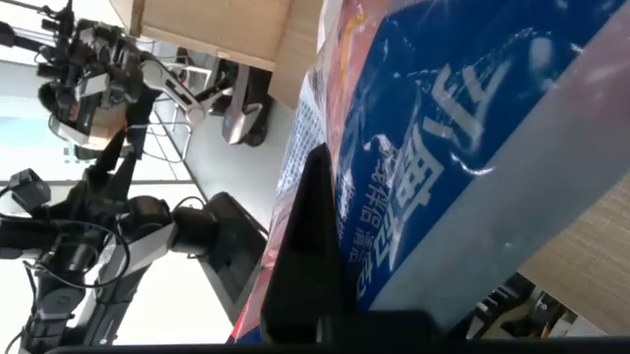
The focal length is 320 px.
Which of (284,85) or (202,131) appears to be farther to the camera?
(202,131)

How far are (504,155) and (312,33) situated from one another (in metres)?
0.581

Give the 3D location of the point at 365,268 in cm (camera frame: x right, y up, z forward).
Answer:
(1.1, -2.1, 7.3)

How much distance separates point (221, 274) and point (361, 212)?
1.802 feet

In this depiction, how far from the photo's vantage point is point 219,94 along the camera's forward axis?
1914mm

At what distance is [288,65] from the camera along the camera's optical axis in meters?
0.628

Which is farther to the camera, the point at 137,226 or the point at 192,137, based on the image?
the point at 192,137

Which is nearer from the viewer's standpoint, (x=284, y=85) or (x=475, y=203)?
(x=475, y=203)

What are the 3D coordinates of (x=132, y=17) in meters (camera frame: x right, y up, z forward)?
(-0.296, 0.256, 0.510)

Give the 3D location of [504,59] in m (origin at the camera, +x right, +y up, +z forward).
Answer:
(0.028, 0.018, 0.048)

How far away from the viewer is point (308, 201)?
0.310ft

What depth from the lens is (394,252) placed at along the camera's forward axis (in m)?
0.064

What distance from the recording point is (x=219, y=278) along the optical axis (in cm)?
57.2

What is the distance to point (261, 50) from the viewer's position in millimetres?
661

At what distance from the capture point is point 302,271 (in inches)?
3.04

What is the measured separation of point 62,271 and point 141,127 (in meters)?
2.895

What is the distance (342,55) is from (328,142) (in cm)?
2.8

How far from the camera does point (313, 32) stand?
22.41 inches

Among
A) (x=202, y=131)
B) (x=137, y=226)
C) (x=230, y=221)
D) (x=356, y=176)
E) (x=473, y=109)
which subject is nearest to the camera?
(x=473, y=109)

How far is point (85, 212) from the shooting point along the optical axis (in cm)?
41.5

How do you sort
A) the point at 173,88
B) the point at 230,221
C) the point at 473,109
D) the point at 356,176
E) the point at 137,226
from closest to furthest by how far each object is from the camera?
the point at 473,109 < the point at 356,176 < the point at 137,226 < the point at 230,221 < the point at 173,88

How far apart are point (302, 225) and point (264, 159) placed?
85.24 inches

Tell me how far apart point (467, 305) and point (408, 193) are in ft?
0.079
